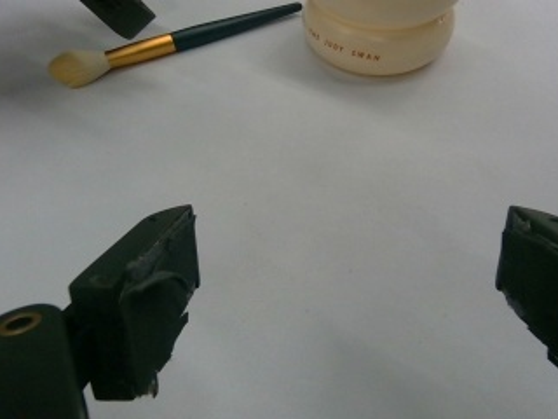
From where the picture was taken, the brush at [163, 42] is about 0.272 m away.
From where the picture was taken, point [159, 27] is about 0.303 m away.
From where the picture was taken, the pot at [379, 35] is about 0.223 m away.
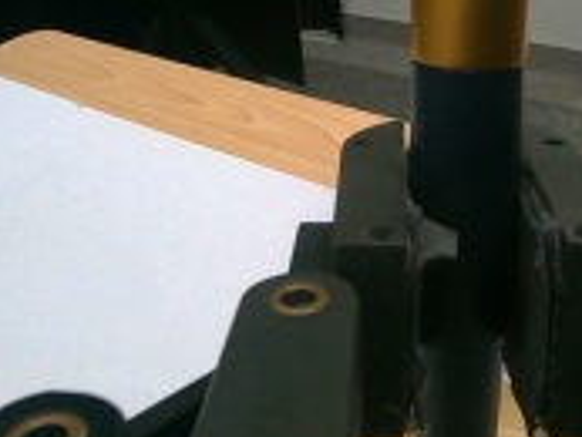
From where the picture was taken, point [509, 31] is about 0.081 m away.
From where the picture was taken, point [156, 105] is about 0.523 m away.
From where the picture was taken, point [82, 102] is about 0.544 m away.
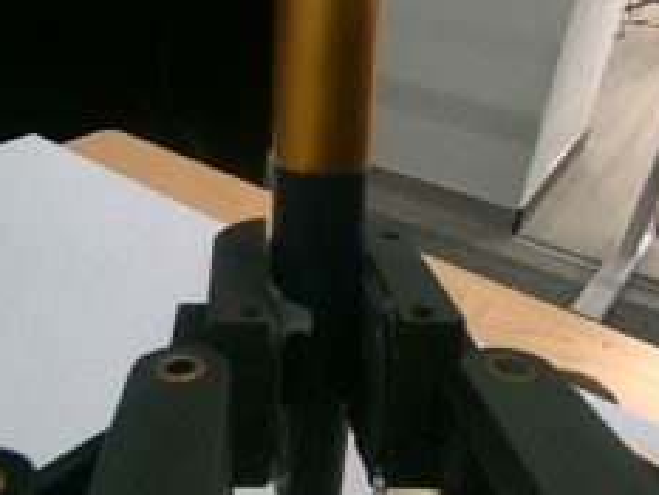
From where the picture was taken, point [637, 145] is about 2.520 m away.
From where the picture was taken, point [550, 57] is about 1.596 m away.
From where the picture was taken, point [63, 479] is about 0.063 m away.
